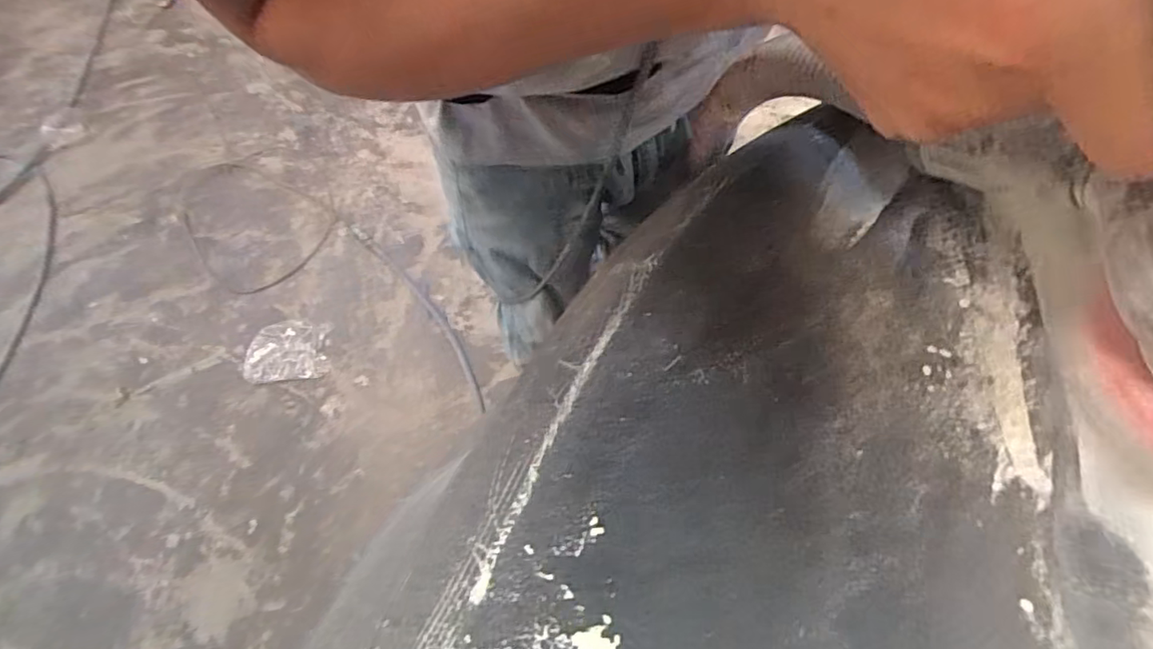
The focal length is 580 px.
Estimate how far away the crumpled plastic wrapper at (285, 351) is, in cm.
143.4
